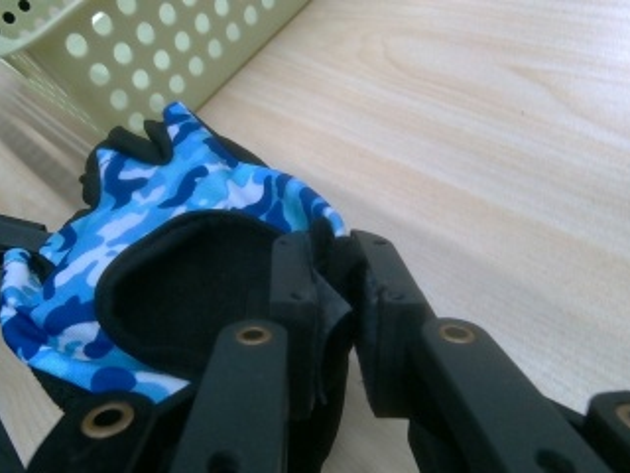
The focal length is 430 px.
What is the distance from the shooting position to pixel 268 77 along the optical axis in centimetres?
24.3

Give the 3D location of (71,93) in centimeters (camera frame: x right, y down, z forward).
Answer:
(-11.2, -6.6, 18.9)

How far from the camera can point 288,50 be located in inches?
9.92

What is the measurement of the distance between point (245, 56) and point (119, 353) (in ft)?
0.689

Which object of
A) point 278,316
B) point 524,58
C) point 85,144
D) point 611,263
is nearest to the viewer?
point 278,316

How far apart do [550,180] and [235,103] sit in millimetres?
162

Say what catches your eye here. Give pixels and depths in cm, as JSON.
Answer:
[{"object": "glove", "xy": [168, 237], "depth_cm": 9.3}]

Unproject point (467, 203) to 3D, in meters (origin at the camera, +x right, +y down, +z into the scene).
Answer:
(0.059, -0.013, 0.169)

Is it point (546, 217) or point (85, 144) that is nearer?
point (546, 217)

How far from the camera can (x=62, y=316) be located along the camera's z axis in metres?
0.084

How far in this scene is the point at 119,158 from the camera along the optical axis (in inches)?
4.39

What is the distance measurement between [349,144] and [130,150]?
11.1cm

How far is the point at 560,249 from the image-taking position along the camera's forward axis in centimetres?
15.1

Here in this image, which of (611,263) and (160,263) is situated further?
(611,263)

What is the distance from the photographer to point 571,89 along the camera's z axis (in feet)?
0.605

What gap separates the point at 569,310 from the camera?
0.461ft

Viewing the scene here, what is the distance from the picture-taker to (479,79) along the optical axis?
20.0 cm

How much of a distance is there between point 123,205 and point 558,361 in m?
0.133
